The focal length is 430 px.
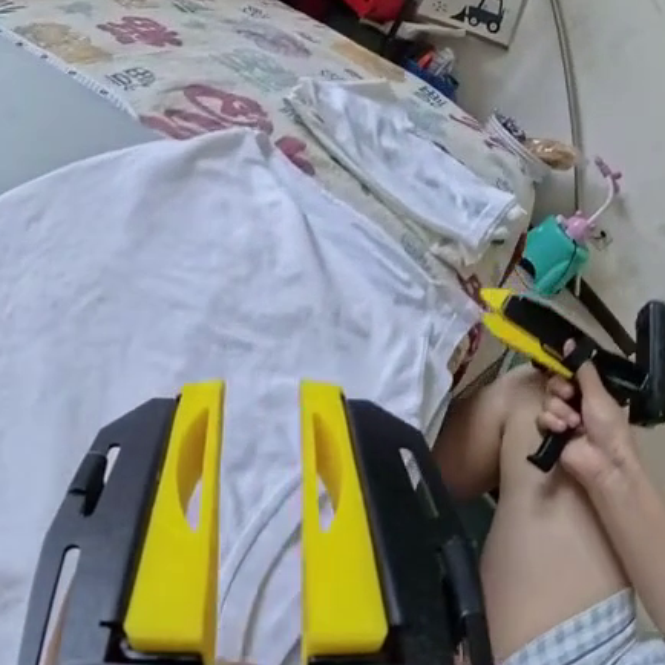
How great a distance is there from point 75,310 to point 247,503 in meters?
0.171

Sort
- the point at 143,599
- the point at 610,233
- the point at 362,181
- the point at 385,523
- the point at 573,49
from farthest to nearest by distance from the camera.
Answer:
the point at 610,233 → the point at 573,49 → the point at 362,181 → the point at 385,523 → the point at 143,599

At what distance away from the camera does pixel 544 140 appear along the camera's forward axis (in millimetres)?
1670

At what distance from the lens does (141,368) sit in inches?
10.11

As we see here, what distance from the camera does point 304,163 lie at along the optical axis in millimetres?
539

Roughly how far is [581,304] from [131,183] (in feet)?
7.852

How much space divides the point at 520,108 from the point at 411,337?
193.7cm

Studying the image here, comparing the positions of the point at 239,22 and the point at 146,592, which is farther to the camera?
the point at 239,22

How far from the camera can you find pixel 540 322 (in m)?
0.349

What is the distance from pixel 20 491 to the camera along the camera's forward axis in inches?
6.99

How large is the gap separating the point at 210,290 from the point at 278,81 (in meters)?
0.515

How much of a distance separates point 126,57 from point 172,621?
0.700 metres

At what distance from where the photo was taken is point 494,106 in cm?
185.0

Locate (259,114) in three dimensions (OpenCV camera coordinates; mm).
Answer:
(-93, -310, 564)

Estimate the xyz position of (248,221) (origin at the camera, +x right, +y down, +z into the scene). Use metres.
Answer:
(-0.076, -0.106, 0.395)

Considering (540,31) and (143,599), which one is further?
(540,31)

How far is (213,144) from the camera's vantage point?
42.8 centimetres

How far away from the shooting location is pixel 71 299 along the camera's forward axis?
0.256 m

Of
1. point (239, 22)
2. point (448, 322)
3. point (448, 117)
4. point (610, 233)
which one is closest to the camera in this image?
point (448, 322)

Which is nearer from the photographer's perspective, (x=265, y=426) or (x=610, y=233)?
(x=265, y=426)

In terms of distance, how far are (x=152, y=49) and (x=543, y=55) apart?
72.15 inches

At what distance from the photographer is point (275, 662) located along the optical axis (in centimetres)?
20.1

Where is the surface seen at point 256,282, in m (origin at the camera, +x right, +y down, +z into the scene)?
(-0.062, -0.042, 0.351)
